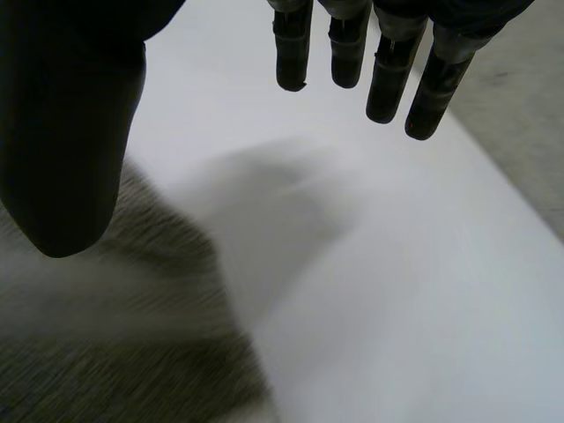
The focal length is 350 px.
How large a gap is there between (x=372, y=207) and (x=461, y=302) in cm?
12.0

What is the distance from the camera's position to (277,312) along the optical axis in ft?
0.780

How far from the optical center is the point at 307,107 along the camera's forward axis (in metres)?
0.352

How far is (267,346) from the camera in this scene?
0.225 meters

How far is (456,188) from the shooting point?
1.344ft

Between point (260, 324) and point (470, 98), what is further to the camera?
point (470, 98)

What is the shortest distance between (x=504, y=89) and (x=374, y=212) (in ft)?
1.003

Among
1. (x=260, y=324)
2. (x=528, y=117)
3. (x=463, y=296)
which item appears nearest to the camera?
(x=260, y=324)

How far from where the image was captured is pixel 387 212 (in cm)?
32.7

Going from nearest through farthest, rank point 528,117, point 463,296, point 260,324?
point 260,324, point 463,296, point 528,117

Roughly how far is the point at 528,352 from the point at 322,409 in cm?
23.2

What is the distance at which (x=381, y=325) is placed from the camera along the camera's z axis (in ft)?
0.883

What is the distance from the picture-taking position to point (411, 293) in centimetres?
29.5

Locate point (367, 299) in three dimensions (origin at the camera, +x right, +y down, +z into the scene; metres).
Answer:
(0.070, 0.071, 0.274)

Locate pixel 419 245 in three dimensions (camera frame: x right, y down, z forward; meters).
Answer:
(0.133, 0.035, 0.326)

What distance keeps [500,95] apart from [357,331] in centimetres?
40.3

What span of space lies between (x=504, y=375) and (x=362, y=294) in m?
0.155

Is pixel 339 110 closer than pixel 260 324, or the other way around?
pixel 260 324

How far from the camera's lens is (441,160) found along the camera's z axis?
1.395 ft

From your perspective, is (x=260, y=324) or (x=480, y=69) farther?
(x=480, y=69)

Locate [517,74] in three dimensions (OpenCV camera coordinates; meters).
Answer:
(0.311, -0.175, 0.447)

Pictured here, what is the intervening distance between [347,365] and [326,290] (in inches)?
2.11

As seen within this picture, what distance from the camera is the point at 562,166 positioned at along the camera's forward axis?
0.443m
